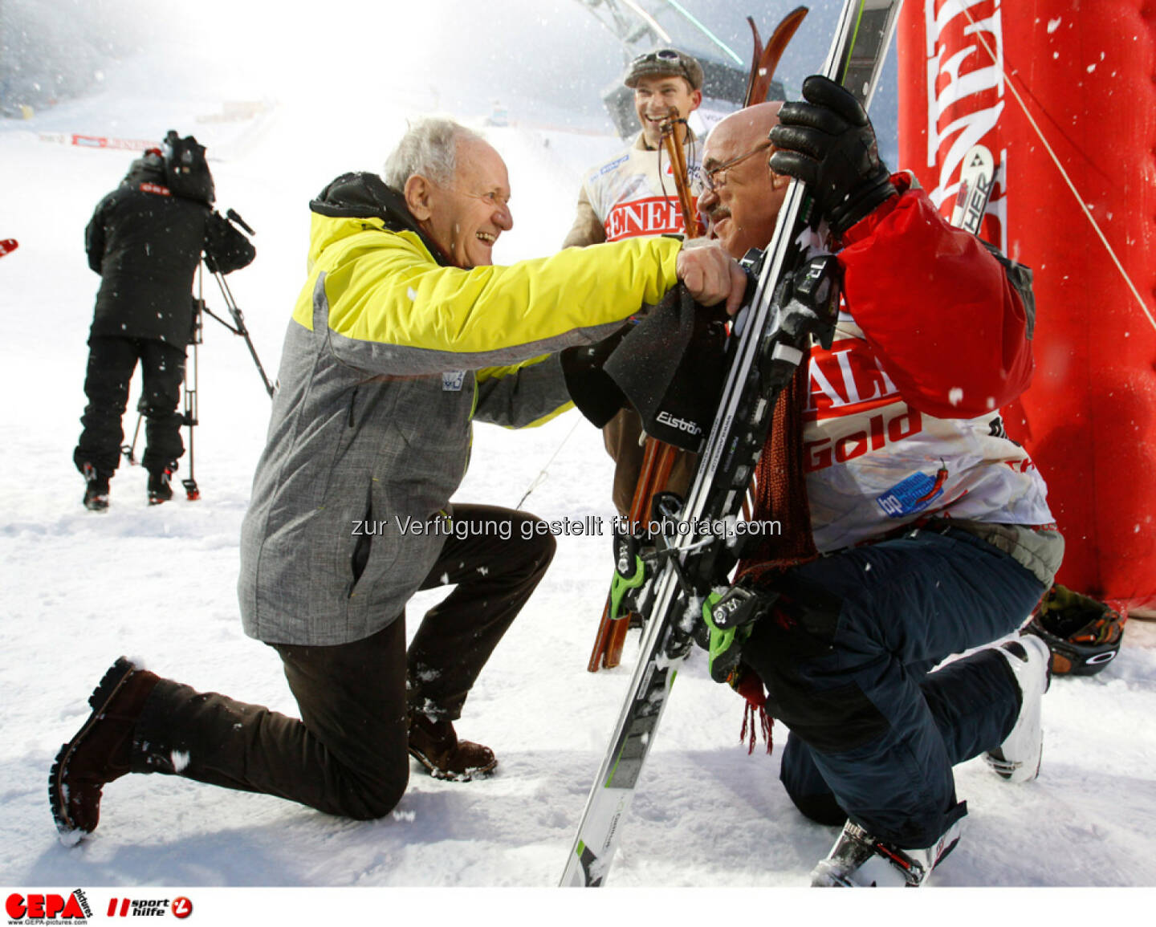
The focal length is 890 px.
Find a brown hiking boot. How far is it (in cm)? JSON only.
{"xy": [97, 749], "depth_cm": 139.1}
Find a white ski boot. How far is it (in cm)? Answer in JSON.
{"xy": [879, 861], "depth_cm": 127.5}
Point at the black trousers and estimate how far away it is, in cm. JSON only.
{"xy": [355, 689], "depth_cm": 143.8}
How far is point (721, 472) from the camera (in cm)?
124.7
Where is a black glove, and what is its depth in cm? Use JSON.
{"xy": [832, 152], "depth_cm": 117.6}
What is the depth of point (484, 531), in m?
1.728
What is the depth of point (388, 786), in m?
1.452
